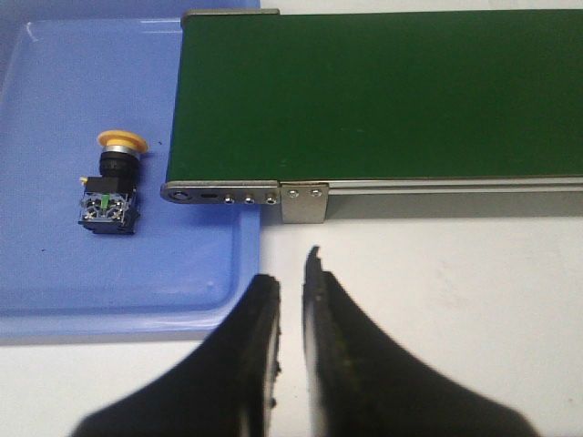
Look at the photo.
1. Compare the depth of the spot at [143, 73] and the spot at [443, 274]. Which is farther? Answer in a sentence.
The spot at [143, 73] is further.
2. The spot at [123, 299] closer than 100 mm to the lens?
no
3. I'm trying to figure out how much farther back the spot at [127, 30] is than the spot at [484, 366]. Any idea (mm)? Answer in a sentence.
I'd say 122 mm.
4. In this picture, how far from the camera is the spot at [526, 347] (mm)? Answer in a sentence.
Its depth is about 325 mm.
